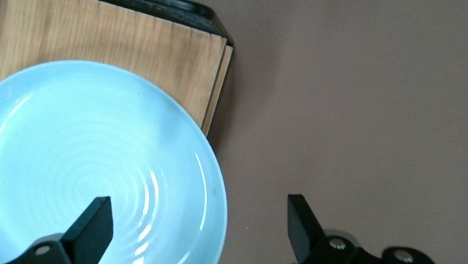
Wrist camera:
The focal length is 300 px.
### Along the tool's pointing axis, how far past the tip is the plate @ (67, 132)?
About 3.8 cm.

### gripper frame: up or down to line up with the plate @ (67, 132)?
You'd move up.

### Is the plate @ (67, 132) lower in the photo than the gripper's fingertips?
No.

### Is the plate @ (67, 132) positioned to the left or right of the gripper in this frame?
That's left.

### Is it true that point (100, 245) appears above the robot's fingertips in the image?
No.

